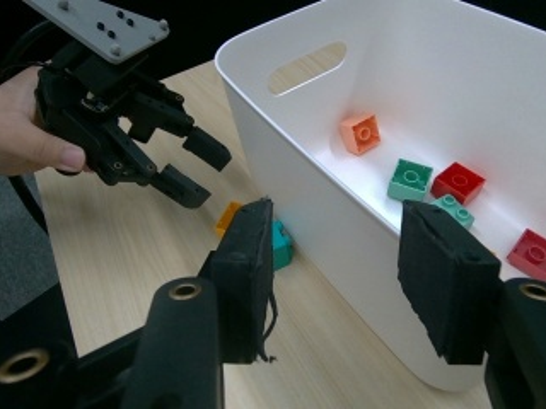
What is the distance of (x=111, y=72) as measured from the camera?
24.6cm

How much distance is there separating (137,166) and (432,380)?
0.791 ft

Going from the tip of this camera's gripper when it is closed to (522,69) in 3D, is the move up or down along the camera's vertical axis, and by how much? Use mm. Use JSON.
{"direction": "up", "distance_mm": 101}

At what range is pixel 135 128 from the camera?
32.1 cm

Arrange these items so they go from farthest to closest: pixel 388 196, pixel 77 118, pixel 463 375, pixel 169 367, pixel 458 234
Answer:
pixel 388 196 → pixel 77 118 → pixel 463 375 → pixel 458 234 → pixel 169 367

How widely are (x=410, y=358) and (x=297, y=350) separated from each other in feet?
0.269

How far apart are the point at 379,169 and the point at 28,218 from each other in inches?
49.76

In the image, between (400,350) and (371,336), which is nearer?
(400,350)

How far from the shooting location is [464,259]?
66 mm

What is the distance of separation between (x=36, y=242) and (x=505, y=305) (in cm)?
136.1

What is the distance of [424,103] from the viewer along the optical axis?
0.333 m

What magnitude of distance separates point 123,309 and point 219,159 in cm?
14.5

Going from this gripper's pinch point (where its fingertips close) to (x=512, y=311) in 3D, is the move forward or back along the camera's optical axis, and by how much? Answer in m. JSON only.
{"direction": "back", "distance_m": 0.052}

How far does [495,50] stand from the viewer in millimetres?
254

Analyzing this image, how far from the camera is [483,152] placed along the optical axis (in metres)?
0.304

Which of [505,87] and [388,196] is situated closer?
[505,87]

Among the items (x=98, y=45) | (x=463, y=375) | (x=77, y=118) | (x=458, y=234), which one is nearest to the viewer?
(x=458, y=234)

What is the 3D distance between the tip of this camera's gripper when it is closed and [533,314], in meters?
0.061

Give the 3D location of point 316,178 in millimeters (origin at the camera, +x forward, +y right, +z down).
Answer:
(187, 22, -13)

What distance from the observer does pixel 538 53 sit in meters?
0.230

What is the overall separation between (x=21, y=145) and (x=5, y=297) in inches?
40.89

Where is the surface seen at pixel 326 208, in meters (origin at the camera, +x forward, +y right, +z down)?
(0.198, 0.029, 0.002)

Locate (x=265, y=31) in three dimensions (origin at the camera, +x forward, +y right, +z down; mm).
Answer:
(274, -5, -128)

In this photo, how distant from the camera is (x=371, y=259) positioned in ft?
0.609

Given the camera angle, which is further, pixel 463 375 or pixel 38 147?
pixel 38 147

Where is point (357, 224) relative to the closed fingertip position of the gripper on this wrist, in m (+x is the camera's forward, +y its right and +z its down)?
(0.062, 0.022, 0.003)

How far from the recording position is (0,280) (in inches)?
44.14
